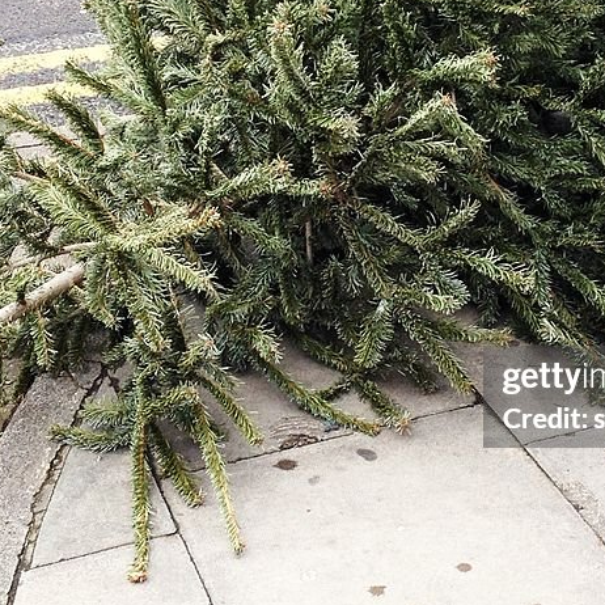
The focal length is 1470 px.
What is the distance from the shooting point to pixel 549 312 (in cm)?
394

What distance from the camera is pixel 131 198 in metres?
3.72

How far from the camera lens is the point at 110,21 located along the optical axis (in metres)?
3.86

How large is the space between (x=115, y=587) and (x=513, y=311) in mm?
1399

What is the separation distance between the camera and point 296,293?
391 centimetres

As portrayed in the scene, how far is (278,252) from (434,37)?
2.29 ft

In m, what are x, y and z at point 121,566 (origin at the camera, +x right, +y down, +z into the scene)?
(-0.41, 0.59, 3.40)

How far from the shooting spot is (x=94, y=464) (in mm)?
3709

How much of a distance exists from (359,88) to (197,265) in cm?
60

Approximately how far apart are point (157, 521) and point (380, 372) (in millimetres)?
763

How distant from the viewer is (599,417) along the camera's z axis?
3857mm

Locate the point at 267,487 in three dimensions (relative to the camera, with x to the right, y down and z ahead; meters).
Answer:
(-0.08, 0.45, 3.63)

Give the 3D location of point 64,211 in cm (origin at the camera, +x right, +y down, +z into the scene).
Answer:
(-54, -21, 334)

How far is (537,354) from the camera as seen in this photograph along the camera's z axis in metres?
4.06

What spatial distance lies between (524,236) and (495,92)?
42cm

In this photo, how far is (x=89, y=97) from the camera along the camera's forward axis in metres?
5.89

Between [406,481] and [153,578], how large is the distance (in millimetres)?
664

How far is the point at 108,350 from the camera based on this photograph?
13.3 ft
